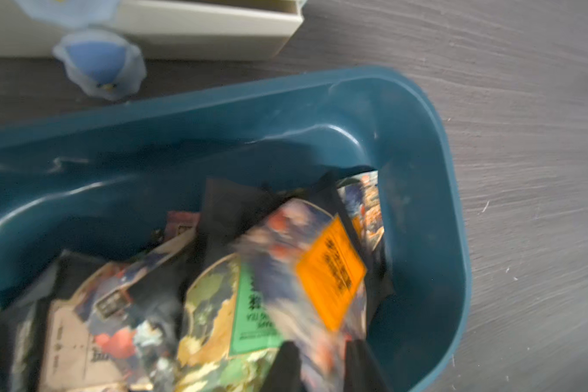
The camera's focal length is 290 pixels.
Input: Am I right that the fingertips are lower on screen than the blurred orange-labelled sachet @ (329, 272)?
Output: yes
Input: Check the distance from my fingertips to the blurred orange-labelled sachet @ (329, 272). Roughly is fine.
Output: ~5 cm
